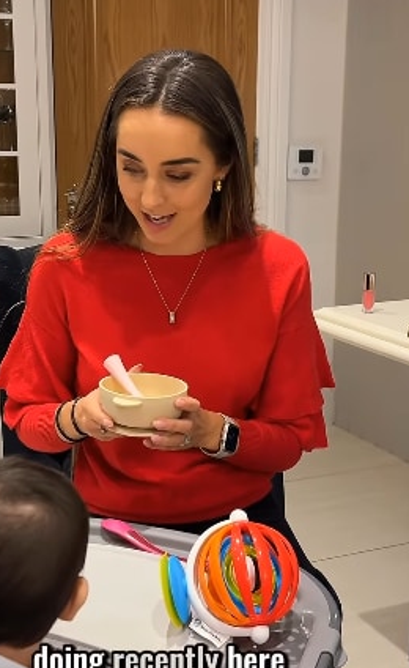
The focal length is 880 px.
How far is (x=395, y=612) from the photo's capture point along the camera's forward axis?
7.98 feet

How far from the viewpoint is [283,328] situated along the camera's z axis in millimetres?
1309

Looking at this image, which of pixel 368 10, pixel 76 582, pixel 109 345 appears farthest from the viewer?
pixel 368 10

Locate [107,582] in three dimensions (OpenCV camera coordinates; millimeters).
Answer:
(-113, 287, 1041)

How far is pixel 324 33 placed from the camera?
136 inches

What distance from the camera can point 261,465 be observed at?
4.22 ft

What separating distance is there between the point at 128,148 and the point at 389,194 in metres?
2.29

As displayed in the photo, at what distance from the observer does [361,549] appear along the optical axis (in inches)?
108

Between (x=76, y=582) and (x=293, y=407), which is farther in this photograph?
(x=293, y=407)

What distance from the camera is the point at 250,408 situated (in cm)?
135

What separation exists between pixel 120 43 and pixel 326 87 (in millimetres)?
881

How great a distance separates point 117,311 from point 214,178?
24 cm

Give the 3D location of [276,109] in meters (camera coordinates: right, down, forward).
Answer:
(0.28, -0.88, 3.42)

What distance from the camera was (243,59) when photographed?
3338 mm

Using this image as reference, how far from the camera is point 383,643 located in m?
2.29

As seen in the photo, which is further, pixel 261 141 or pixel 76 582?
pixel 261 141

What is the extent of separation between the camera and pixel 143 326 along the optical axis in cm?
128

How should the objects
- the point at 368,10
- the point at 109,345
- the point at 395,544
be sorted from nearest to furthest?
the point at 109,345, the point at 395,544, the point at 368,10

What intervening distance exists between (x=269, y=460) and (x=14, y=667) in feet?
2.41

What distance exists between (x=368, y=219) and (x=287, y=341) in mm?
2230

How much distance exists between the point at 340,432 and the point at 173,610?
2.81 metres

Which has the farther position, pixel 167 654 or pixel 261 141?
pixel 261 141

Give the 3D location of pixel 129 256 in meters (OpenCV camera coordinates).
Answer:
(-0.11, -0.12, 1.31)
